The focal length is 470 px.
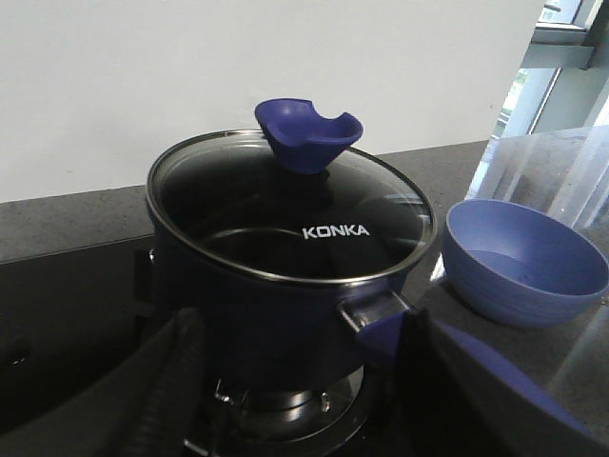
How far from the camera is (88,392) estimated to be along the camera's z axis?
7.5 cm

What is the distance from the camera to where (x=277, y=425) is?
29.5 centimetres

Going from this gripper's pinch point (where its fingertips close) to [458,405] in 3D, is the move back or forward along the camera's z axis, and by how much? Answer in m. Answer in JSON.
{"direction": "back", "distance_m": 0.037}

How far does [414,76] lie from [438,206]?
7.45 inches

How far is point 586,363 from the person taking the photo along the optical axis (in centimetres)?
42.2

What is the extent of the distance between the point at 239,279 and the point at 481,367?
144 millimetres

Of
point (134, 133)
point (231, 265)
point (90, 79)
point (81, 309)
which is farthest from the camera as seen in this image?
point (134, 133)

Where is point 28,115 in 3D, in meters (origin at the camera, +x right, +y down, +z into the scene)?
(-0.250, -0.085, 0.428)

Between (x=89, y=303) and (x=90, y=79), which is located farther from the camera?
(x=90, y=79)

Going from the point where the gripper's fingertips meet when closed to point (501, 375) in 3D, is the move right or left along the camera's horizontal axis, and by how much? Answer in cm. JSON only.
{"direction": "right", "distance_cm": 6.9}

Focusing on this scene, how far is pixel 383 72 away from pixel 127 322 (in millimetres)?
446

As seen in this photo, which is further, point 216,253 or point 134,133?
point 134,133

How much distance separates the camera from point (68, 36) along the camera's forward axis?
16.15 inches

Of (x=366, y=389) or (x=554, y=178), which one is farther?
(x=554, y=178)

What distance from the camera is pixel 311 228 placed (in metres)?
0.242

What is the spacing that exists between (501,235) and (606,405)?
17.6 centimetres

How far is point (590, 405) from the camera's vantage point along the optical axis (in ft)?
1.258

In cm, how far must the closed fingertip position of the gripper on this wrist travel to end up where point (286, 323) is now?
11.6

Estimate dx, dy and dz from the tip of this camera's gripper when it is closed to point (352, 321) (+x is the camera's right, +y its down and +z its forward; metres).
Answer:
(0.023, 0.020, 0.109)

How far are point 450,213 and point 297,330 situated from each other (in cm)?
27.3

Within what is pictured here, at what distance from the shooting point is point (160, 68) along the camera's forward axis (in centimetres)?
46.6

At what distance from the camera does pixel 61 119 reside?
1.459 feet

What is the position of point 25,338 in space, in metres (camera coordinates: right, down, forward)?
(-0.200, 0.092, 0.339)

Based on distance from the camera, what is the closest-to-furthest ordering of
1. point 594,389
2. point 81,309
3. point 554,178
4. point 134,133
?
point 81,309 → point 594,389 → point 134,133 → point 554,178

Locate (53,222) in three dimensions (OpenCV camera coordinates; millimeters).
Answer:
(-239, 12, 449)

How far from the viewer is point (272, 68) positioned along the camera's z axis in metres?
0.532

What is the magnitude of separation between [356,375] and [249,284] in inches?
6.55
